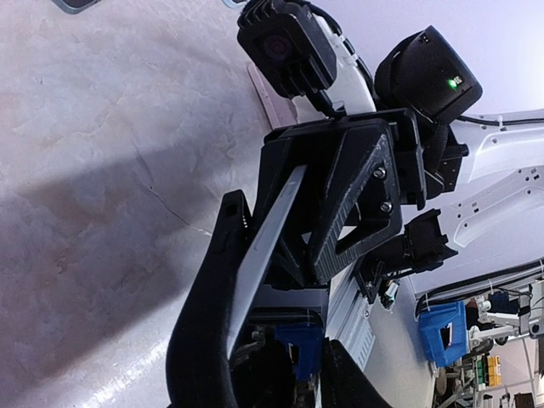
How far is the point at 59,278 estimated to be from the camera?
135mm

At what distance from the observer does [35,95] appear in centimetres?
14.5

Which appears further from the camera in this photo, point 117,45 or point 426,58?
point 117,45

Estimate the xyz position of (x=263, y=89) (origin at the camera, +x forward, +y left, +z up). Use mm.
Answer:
(376, 13, 151)

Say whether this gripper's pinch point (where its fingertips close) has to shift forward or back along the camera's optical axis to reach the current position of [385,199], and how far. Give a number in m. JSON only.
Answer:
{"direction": "forward", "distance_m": 0.053}

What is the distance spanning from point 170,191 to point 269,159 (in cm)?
9.5

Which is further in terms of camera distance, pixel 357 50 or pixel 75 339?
pixel 357 50

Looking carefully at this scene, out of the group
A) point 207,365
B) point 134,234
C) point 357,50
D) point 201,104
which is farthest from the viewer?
point 357,50

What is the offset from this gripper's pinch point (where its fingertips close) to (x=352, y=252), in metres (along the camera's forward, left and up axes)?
(0.036, -0.034, 0.029)

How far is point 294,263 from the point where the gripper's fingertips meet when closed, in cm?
3.4

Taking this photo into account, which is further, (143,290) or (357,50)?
(357,50)

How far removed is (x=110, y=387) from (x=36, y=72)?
0.208m

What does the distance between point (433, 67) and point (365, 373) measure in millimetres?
393

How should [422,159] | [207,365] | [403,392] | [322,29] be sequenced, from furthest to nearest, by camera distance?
1. [403,392]
2. [422,159]
3. [322,29]
4. [207,365]

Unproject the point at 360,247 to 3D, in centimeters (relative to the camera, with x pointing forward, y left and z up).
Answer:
(13.6, -4.1, -2.0)

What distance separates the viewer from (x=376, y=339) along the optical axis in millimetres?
435

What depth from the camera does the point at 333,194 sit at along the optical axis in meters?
0.127

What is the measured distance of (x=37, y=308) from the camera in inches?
4.67

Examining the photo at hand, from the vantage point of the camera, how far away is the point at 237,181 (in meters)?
0.290

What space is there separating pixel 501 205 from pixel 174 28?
51.1 cm

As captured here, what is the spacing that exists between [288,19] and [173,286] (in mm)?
178

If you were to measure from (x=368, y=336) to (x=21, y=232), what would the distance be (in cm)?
44.2

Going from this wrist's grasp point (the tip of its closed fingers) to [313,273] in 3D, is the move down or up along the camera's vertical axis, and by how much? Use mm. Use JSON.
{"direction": "up", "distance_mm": 24}

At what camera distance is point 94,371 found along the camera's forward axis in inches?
5.17

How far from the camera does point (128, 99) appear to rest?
21.0cm

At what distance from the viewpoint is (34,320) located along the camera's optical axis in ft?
0.376

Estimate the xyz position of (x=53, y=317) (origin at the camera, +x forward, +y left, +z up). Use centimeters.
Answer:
(12.4, 11.9, -6.1)
